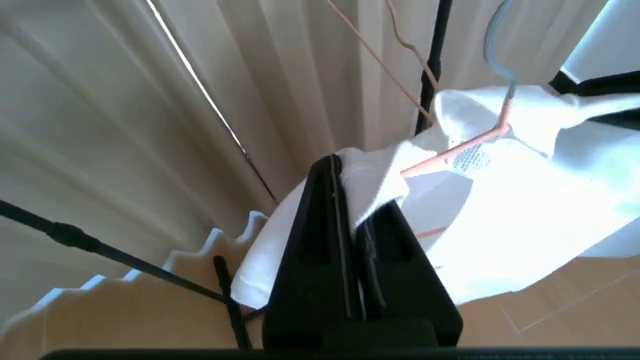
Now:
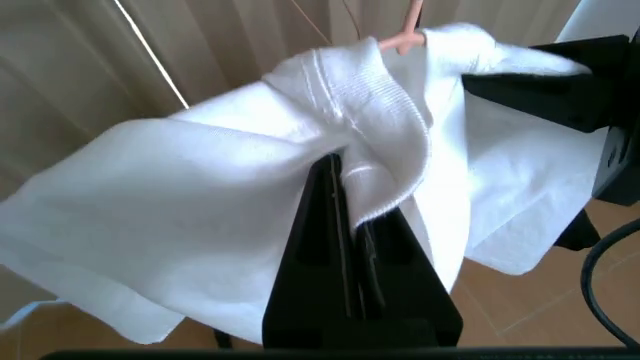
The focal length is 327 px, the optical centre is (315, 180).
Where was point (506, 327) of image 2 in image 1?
[527, 325]
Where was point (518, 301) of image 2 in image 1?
[540, 299]
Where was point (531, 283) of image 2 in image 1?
[553, 284]
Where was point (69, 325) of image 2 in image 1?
[92, 311]
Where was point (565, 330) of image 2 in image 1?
[590, 330]
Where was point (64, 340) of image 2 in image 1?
[87, 326]
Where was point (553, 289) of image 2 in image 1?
[577, 288]
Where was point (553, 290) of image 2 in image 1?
[577, 289]
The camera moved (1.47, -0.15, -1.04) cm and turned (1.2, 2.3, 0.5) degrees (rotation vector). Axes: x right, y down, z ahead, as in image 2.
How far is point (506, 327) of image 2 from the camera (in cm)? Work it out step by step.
Same point in image 1: (527, 325)
Lens distortion: small
Corrected for the turn = (527, 325) rotated by (-1.2, -2.3, -0.5) degrees = (512, 328)
Parallax in x = 512 - 506 = 6 px, too small to triangulate
Depth by eye ≈ 110.0 cm
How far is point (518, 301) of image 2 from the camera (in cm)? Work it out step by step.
Same point in image 1: (540, 299)
Lens distortion: small
Corrected for the turn = (540, 299) rotated by (-1.2, -2.3, -0.5) degrees = (524, 302)
Parallax in x = 524 - 518 = 6 px, too small to triangulate
Depth by eye ≈ 113.8 cm
